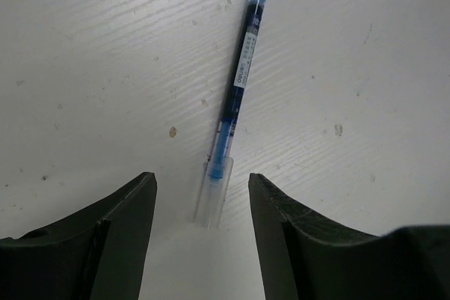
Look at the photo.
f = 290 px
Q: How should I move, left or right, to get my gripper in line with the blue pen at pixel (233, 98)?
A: Right.
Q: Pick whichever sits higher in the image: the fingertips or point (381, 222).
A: The fingertips.
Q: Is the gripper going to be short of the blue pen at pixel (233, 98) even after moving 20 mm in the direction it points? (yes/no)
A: Yes
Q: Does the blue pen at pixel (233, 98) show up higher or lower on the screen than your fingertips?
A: Higher.
